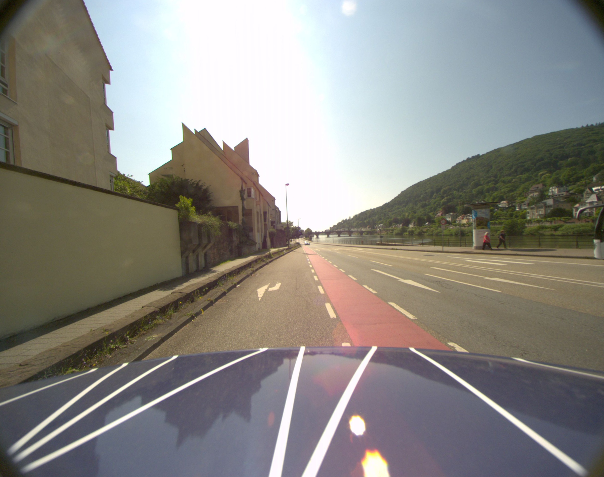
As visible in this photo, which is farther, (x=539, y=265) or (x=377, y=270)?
(x=539, y=265)

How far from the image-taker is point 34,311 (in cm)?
377

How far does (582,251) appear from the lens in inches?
567

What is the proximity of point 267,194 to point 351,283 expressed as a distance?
201 feet

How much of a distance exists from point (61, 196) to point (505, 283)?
12.6m

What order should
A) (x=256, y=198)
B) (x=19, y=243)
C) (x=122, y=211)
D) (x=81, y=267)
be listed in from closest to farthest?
(x=19, y=243)
(x=81, y=267)
(x=122, y=211)
(x=256, y=198)

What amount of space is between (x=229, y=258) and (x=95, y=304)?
1273 cm

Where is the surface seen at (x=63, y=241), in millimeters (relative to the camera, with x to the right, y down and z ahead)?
(-4891, 15, 4319)

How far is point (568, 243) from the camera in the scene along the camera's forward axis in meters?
15.9

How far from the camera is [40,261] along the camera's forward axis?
12.8 feet

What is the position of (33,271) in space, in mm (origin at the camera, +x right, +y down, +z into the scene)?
(-4820, 544, 3786)

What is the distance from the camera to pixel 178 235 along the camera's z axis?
358 inches

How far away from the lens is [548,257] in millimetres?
13616

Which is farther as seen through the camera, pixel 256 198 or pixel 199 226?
pixel 256 198

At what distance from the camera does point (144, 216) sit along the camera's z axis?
6948 mm

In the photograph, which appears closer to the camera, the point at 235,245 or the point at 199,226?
the point at 199,226

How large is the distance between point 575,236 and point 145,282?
86.9ft

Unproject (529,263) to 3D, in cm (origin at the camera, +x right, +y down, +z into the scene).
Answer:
(1338, 130, 1253)

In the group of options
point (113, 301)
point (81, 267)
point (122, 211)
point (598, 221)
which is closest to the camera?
point (81, 267)

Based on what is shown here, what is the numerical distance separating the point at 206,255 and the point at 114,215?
698 centimetres

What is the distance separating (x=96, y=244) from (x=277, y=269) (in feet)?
26.7

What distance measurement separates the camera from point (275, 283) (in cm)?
848

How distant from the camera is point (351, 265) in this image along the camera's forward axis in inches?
523
